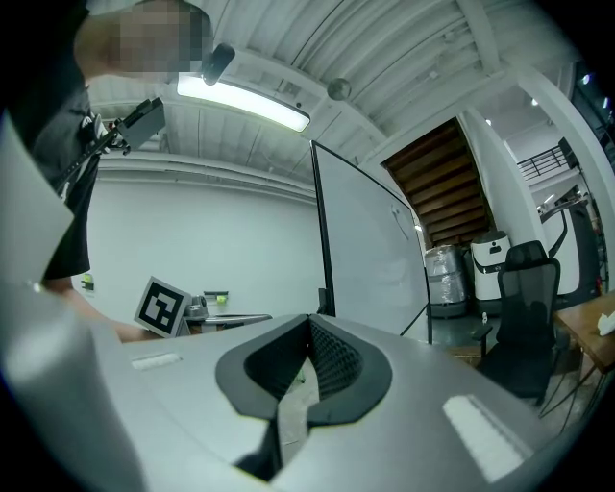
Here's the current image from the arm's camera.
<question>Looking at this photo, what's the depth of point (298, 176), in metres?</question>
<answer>2.29 m.</answer>
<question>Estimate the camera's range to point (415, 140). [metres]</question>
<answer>1.43 m.</answer>
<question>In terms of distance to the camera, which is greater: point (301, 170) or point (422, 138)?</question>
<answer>Point (301, 170).</answer>
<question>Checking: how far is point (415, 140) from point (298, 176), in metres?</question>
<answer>1.83 m.</answer>
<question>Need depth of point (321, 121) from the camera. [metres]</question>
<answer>1.38 m.</answer>
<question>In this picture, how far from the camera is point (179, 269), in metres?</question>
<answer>1.38 m.</answer>
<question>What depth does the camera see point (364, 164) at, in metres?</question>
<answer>1.77 m.</answer>
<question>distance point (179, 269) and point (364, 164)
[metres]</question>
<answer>2.72 m.</answer>
